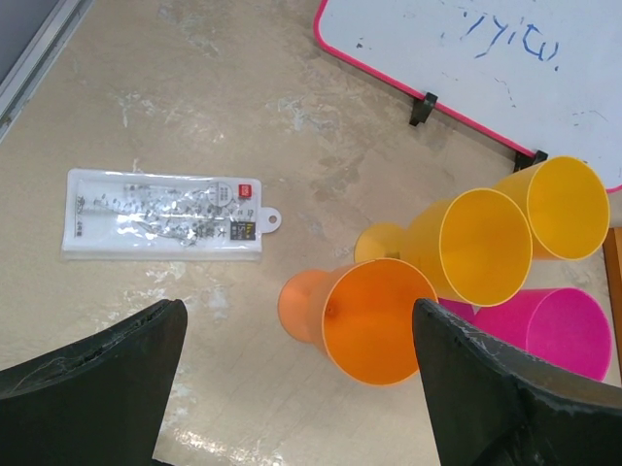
(1) After turning the printed photo 360 degrees, which side of the plastic packet at (156,217) is the pink cup at (551,320) on, right or left?
Solution: right
(2) Is the plastic packet at (156,217) lost if only the right half of the frame is kept?
Solution: yes
(3) If someone blew on the pink cup at (551,320) from the side facing the middle of the photo, which way would it drift in the image, right or left?
Solution: right
